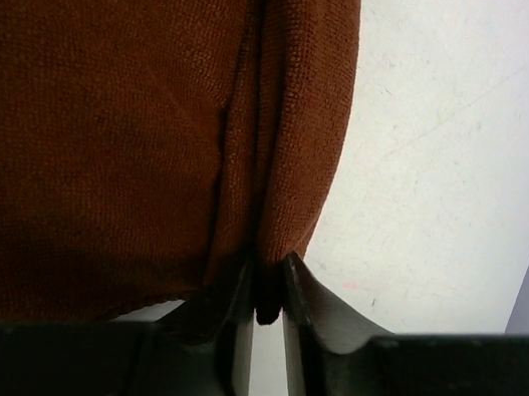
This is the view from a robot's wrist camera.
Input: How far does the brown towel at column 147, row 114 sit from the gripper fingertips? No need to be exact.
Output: 7 centimetres.
